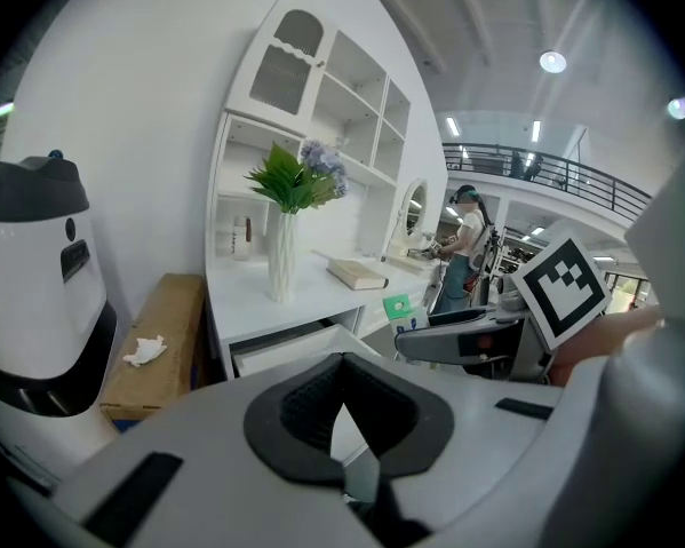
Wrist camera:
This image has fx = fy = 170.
Operator: how far is the white desk @ (240, 299) from the point at (244, 283) in real life
I need it in cm. Leave out the unit.
Robot: 9.5
Operator: Give the depth of the white desk @ (240, 299) relative to the camera. I need it in cm. Leave out the unit.
Robot: 37.5
Operator: What's the distance to the point at (411, 151) from the camera position (cm)? Leave out the unit.
Robot: 141.9
